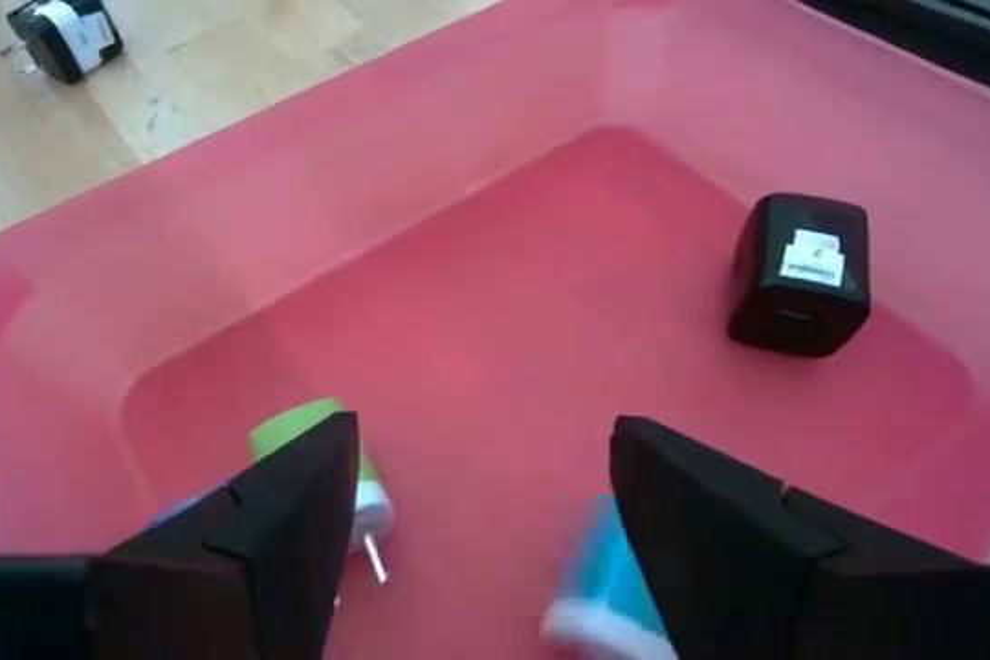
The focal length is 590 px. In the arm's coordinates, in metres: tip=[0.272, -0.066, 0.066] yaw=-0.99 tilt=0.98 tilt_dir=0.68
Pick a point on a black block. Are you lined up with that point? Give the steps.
Black block: at (802, 274)
Going straight down, the gripper lands at: (496, 538)
Offset right in the picture ≈ 0.091 m
Offset up in the picture ≈ 0.061 m
Picture right, in the arm's axes = (cos(yaw), sin(yaw)) = (cos(-0.99), sin(-0.99)) = (0.549, -0.836)
Picture up, in the arm's axes = (-sin(yaw), cos(yaw)) = (0.836, 0.549)
Move = offset right × picture right + offset up × picture up = 0.091 × (0.549, -0.836) + 0.061 × (0.836, 0.549) = (0.101, -0.043) m
New position = tip + move = (0.272, -0.066) + (0.101, -0.043) = (0.373, -0.109) m
Length of the move = √(0.101² + (-0.043)²) = 0.110 m
Lined up (within 0.02 m)? 0.110 ≥ 0.02, so no
